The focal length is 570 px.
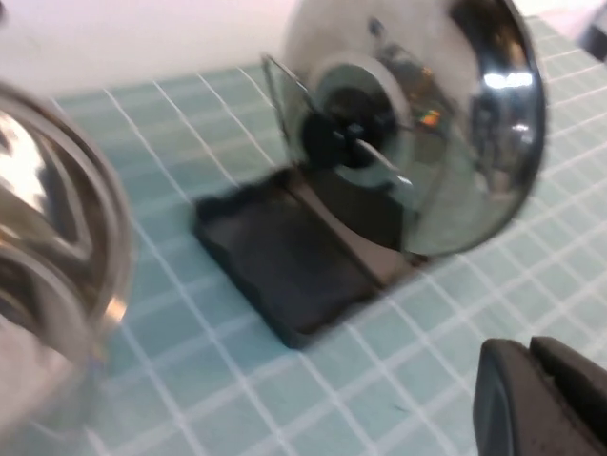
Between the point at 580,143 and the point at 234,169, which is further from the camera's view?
the point at 580,143

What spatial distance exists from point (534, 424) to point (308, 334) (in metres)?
0.357

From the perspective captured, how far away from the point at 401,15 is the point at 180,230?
238mm

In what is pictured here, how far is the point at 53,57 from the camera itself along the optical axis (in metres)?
0.504

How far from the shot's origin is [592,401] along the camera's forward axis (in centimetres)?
8.8

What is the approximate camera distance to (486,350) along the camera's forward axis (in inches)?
4.29

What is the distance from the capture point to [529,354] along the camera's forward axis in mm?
102

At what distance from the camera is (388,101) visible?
0.367 metres

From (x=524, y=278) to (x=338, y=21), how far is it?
0.964 ft

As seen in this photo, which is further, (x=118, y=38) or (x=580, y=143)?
(x=580, y=143)

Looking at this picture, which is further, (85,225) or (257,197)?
(257,197)

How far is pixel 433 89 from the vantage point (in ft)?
1.154

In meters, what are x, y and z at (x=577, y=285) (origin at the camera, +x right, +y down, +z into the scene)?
(0.258, 0.054, 0.547)

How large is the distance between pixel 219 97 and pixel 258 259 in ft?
0.725

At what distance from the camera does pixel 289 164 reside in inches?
22.26

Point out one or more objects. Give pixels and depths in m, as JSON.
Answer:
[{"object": "dark tray", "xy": [285, 261], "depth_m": 0.474}, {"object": "lid face-on", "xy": [427, 124], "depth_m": 0.361}]

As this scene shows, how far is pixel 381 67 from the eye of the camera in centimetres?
37.0

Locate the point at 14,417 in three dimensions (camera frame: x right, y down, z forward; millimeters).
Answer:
(-119, 78, 237)
